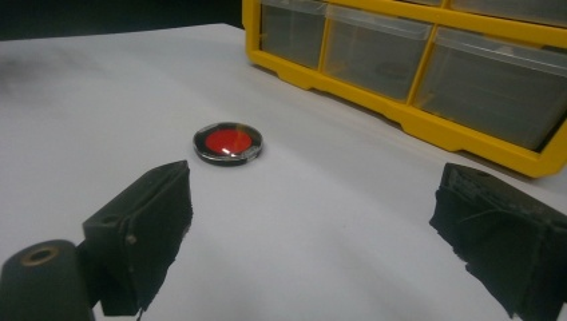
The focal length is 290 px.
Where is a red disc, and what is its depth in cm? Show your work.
Position in the image: (228, 142)
Endpoints: (205, 141), (252, 141)
Span in pixels = 252 - 205 = 47 px
True span: about 4.1 cm
Distance from the camera = focal length * true span / span in pixels = 290 * 4.1 / 47 = 25.3 cm
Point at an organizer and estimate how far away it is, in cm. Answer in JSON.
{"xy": [455, 70], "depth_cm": 27.0}
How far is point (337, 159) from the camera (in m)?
0.263
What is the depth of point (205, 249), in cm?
17.4
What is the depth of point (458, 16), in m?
0.250
